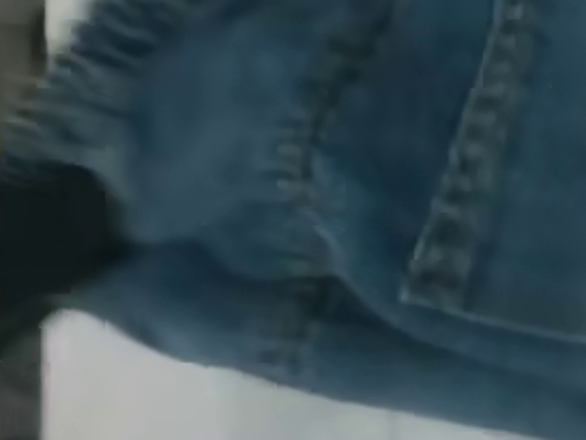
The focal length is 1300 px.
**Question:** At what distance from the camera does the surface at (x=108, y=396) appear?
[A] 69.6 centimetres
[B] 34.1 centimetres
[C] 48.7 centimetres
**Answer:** A

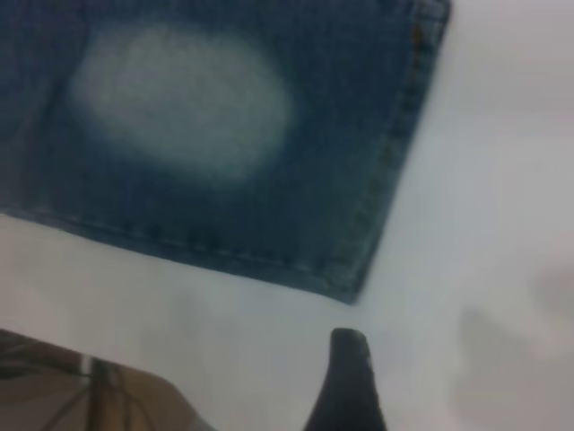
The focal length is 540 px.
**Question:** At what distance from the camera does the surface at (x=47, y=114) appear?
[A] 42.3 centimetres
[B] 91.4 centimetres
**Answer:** A

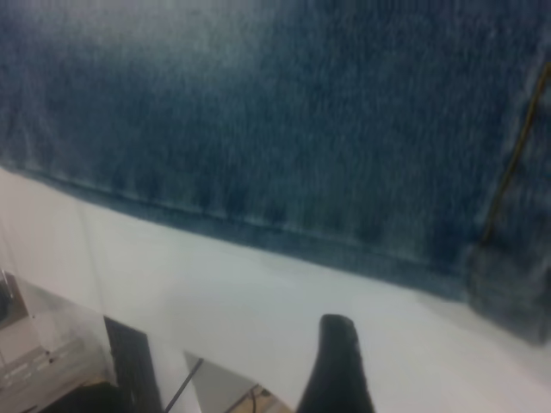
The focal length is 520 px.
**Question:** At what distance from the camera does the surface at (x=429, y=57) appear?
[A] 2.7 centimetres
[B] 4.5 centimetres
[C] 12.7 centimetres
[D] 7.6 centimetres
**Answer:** C

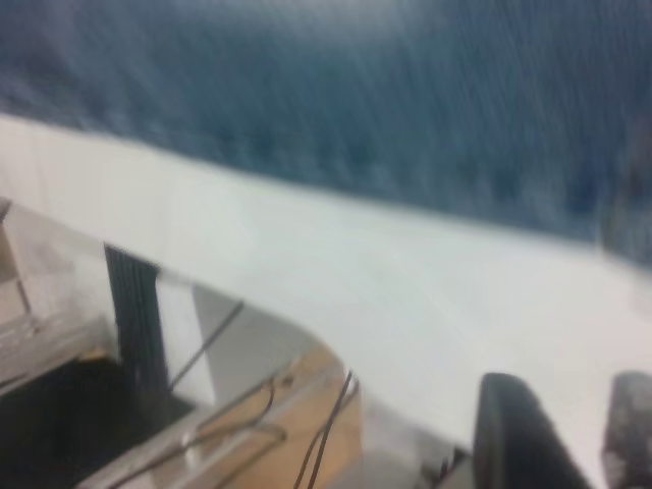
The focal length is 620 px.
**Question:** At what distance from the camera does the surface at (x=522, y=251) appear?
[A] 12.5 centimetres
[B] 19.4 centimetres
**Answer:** B

